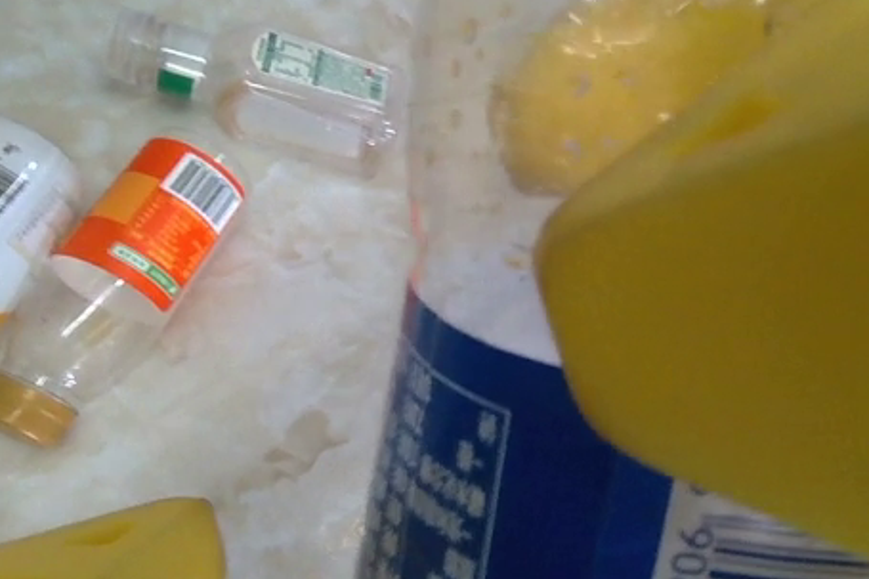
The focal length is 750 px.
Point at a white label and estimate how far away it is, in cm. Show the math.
Pixel: (293, 60)
Edges: (254, 48), (387, 87)
Span in the image = sqrt((387 - 254)^2 + (87 - 48)^2) = 139 px
True span ≈ 7.7 cm
Depth = focal length * true span / span in the image = 750 * 7.7 / 139 = 41.5 cm
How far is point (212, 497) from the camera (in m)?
0.36
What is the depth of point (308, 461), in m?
0.39
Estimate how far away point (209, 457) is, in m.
0.37
